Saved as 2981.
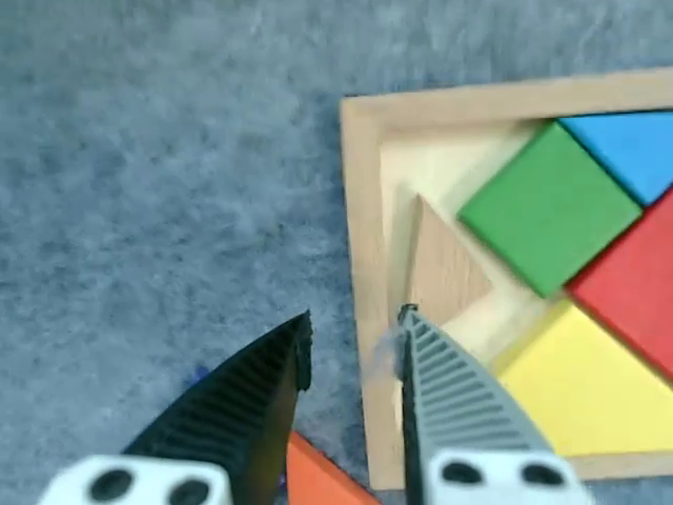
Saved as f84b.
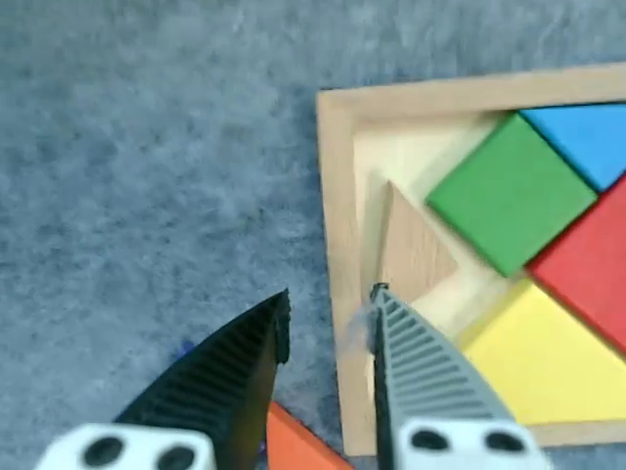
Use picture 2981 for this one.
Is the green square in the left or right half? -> Right
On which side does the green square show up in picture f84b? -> Right
